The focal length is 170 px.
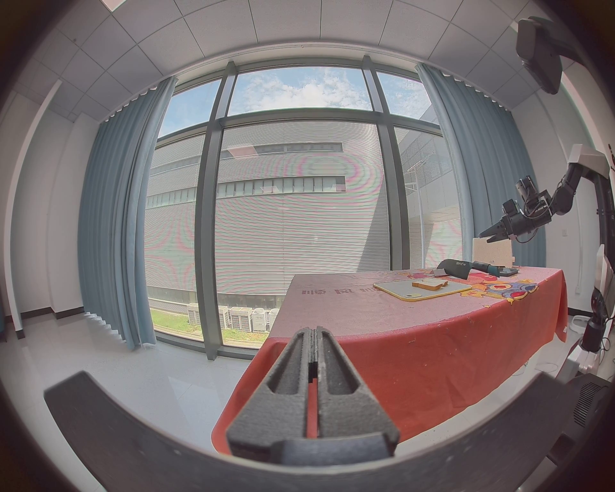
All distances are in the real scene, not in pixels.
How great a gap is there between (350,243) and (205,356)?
4.884 ft

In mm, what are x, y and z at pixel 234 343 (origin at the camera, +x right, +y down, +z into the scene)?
(-598, 829, 1211)

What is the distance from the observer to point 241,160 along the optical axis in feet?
3.988

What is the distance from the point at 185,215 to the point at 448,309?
1.604 metres

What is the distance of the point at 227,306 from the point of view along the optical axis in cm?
120.9

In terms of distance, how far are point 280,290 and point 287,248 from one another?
31.3cm

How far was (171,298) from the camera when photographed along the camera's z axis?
1191mm

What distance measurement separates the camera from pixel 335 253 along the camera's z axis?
1.198m

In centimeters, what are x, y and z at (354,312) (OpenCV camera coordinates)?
(9.1, 12.8, 29.6)

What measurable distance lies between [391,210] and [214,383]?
1735mm

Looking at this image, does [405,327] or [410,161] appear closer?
[405,327]

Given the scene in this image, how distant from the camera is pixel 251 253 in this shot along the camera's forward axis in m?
1.207

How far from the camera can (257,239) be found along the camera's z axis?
1207mm

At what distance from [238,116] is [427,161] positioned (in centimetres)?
169.0

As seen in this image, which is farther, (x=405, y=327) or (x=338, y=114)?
(x=338, y=114)

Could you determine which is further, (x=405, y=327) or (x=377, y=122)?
(x=377, y=122)

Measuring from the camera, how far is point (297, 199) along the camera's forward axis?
120.6 centimetres

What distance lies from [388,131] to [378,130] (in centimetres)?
13.7

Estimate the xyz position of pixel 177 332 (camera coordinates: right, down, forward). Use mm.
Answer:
(-1182, 815, 1197)

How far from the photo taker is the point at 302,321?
0.809ft

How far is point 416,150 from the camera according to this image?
3.930 ft
